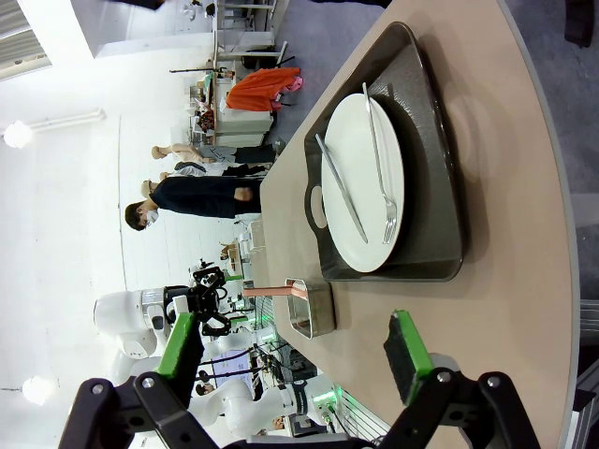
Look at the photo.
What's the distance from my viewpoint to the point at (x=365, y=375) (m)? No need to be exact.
0.6
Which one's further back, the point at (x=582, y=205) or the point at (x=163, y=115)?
point at (x=163, y=115)
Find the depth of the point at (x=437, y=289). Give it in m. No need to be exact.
0.4
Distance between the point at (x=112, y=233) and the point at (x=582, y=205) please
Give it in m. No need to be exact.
4.7
